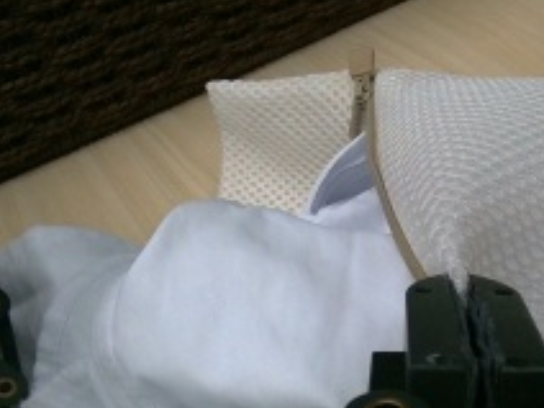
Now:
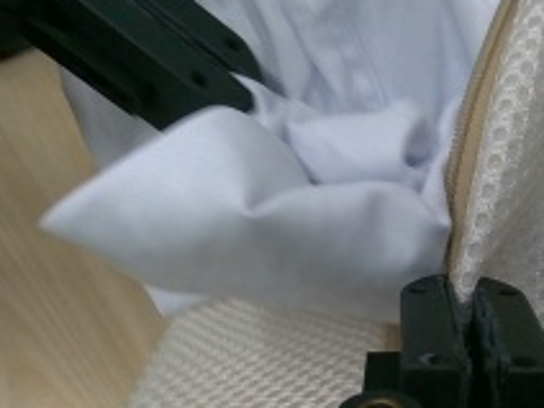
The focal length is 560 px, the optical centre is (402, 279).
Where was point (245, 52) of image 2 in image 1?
moved
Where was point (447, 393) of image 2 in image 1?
on the gripper
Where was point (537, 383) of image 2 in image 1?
on the gripper
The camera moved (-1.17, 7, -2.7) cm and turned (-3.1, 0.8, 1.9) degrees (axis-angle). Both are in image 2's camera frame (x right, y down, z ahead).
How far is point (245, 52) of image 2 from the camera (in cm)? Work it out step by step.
Match in image 1: it moved, so can't triangulate
Depth ≈ 10.6 cm
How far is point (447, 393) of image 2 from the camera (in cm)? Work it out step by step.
Match in image 1: it moves with the camera, so can't triangulate
Depth ≈ 7.3 cm
